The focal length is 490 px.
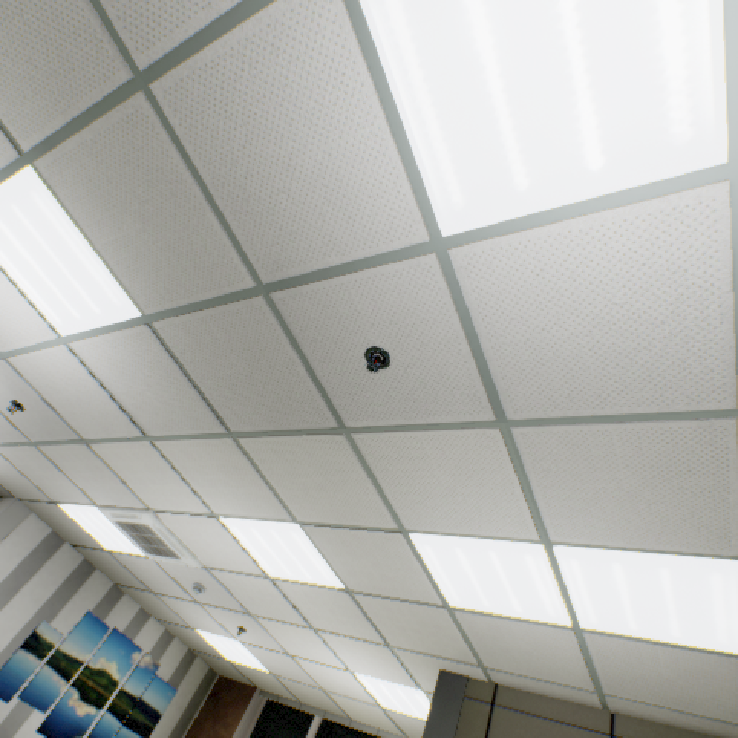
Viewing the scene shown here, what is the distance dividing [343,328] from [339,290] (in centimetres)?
22

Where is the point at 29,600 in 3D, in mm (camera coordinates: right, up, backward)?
(-4612, -3164, -6725)

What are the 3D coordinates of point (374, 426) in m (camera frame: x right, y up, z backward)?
(0.04, -0.34, -2.91)

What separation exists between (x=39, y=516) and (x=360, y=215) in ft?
23.5

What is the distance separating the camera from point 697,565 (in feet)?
8.47

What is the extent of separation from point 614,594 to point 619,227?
2.41 m

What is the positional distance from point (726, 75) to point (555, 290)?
81cm

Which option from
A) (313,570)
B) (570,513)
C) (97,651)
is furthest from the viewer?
(97,651)

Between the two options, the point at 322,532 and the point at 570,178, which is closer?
the point at 570,178

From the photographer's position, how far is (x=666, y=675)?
336cm

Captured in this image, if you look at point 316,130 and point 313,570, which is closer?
point 316,130

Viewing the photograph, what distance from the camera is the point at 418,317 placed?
2279 mm

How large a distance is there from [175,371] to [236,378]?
1.68 feet

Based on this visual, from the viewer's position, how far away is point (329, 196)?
6.80 ft

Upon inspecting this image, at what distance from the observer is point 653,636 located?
313 cm

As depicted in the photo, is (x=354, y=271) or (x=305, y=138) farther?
(x=354, y=271)

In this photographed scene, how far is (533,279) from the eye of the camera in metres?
1.95

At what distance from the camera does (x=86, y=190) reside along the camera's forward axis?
8.52 ft

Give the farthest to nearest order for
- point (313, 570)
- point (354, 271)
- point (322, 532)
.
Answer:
point (313, 570)
point (322, 532)
point (354, 271)

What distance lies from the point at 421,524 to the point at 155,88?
2.86 metres

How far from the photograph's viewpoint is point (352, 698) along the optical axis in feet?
22.1

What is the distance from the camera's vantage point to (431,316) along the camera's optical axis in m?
2.25

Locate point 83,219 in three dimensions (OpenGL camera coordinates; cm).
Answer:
(-156, 82, -274)
